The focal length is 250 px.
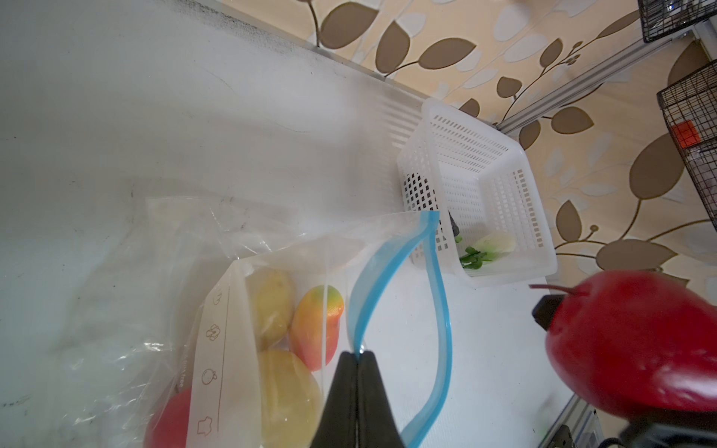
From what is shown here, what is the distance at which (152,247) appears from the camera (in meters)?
0.225

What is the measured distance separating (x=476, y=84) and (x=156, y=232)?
0.705m

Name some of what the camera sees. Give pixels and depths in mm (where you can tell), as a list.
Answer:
- red tomato [170, 419]
- red-yellow fruit [318, 325]
- white radish [493, 245]: 479 mm

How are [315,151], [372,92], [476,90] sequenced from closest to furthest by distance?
[315,151] → [372,92] → [476,90]

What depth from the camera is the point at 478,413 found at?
0.410 meters

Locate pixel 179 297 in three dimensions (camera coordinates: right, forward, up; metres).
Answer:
(-0.163, 0.227, -0.063)

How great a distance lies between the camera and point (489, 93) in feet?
2.171

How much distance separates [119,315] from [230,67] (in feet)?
0.922

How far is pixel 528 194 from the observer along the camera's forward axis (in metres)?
0.532

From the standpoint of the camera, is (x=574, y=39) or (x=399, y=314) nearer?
(x=399, y=314)

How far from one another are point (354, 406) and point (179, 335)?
0.220 m

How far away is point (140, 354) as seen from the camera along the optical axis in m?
0.203

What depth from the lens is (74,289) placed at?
0.629 ft

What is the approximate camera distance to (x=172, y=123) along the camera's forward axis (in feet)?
0.857

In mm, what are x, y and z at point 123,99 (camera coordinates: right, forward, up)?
(-228, 242, 112)

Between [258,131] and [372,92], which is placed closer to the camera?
[258,131]

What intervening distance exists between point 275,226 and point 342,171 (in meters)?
0.134

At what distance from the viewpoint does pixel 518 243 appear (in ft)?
1.758
